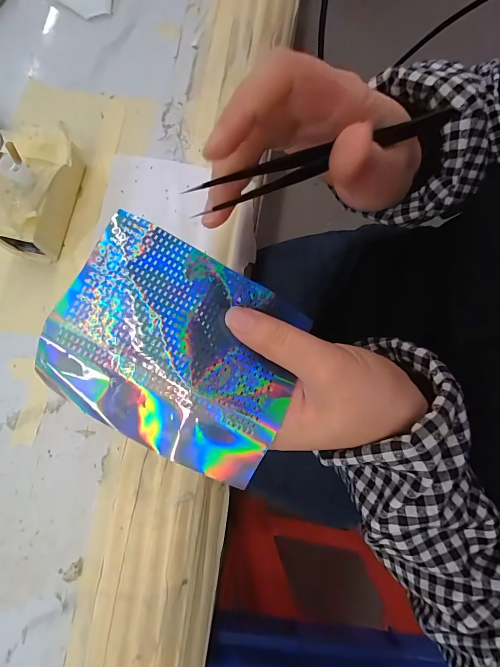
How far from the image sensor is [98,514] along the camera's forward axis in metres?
0.20

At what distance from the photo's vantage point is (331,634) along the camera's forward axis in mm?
433

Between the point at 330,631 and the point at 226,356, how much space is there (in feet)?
1.47

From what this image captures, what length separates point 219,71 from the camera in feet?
0.83

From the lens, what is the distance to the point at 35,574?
0.651 feet

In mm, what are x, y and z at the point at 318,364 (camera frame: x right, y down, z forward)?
(31, 14, 164)

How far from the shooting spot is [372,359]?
17.6 centimetres

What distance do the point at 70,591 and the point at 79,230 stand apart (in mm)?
231

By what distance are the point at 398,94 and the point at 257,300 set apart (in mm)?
159

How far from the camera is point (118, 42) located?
0.26 metres

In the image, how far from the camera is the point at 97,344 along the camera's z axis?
0.16 metres

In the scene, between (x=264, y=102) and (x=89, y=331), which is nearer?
(x=264, y=102)

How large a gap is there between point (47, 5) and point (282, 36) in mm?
197

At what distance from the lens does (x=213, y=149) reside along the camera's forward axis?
0.436 feet

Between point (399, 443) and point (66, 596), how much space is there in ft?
0.69

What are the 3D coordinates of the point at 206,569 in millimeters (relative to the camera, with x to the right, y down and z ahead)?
(-27, 141, 208)

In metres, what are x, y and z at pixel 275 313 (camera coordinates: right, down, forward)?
(0.013, -0.012, 0.188)

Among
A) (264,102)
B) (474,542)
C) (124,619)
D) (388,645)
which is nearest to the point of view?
(264,102)

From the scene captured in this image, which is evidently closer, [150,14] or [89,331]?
[89,331]

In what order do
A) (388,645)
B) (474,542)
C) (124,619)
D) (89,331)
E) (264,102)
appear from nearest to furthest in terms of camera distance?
(264,102)
(89,331)
(124,619)
(474,542)
(388,645)

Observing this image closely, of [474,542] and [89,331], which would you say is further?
[474,542]

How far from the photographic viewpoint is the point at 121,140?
24.5 centimetres

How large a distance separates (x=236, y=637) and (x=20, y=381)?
0.40m
